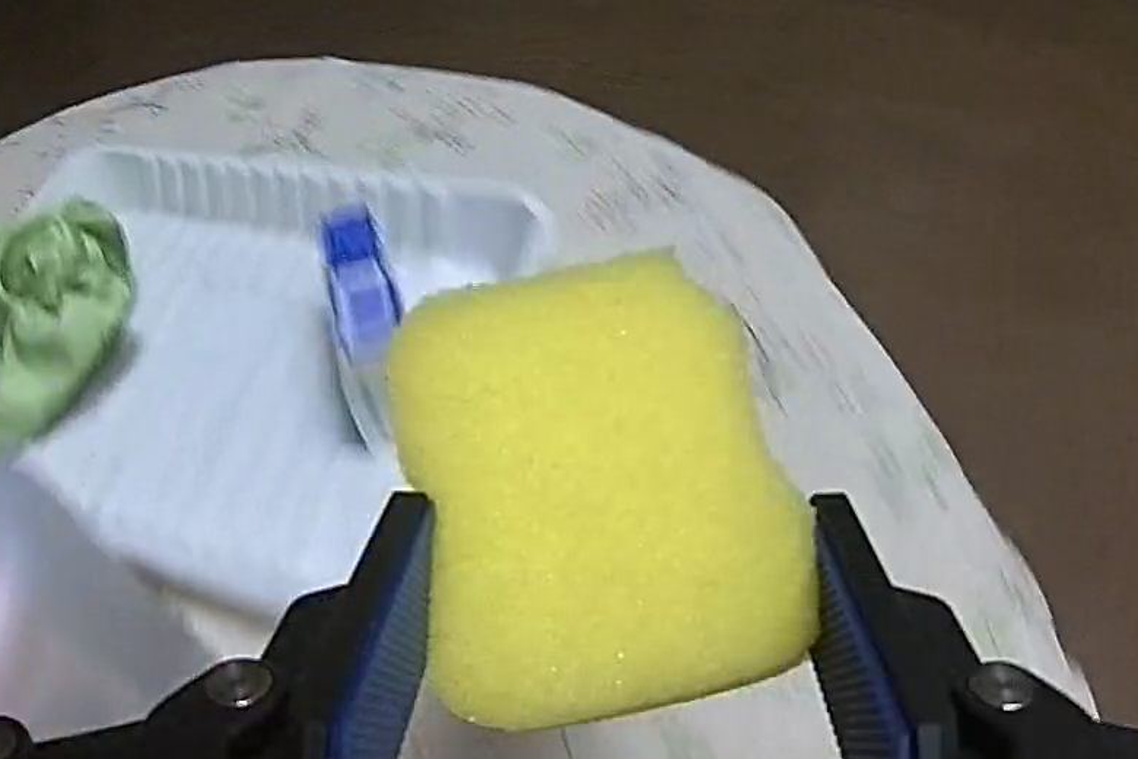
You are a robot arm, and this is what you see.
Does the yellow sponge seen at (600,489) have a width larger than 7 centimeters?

Nope

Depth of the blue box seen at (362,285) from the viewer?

Around 0.308 meters

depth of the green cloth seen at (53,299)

Around 0.314 meters

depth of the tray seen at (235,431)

Around 0.333 meters

